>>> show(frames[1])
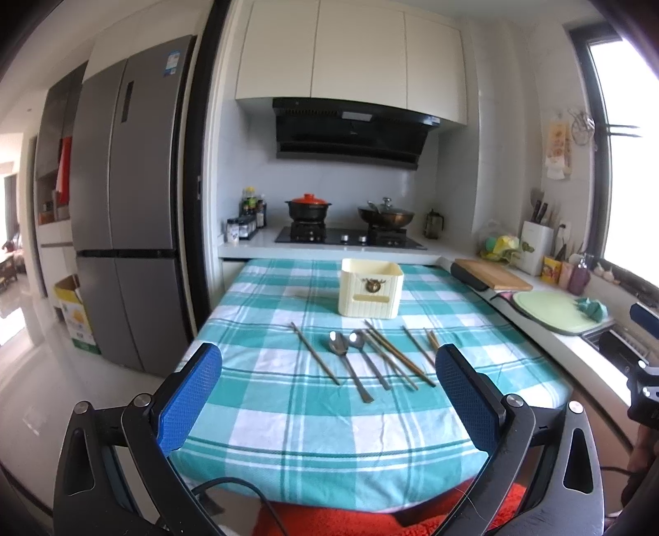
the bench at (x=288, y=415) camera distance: 35 cm
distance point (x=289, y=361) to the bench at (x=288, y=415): 14 cm
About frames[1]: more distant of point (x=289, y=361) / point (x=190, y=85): point (x=190, y=85)
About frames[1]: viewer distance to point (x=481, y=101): 96 cm
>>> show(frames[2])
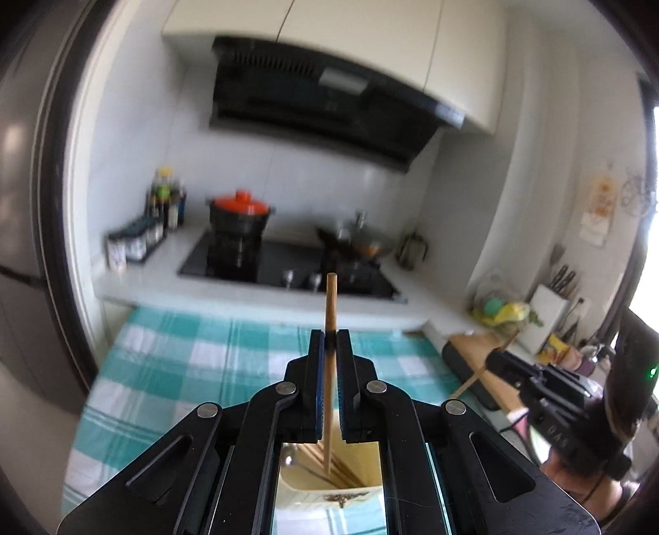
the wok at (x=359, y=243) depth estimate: 82 cm
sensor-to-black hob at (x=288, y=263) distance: 91 cm
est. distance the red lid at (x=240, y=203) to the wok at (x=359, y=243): 41 cm
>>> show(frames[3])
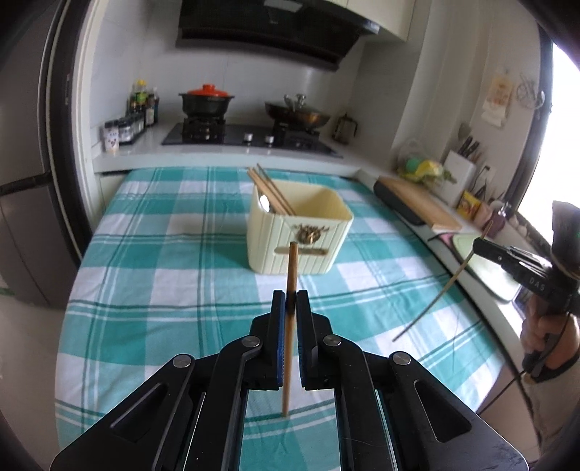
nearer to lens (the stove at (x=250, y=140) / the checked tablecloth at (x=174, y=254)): the checked tablecloth
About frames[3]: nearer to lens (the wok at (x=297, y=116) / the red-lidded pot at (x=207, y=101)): the red-lidded pot
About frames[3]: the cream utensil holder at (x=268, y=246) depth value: 36 cm
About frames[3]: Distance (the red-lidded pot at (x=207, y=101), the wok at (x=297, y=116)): 38 cm
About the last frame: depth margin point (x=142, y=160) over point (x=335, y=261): 12 cm
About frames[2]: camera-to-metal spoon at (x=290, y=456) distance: 28 cm
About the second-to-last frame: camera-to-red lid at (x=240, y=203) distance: 77 cm
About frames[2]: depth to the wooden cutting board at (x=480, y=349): 65 cm
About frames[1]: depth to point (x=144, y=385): 114 cm
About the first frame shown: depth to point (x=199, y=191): 90 cm
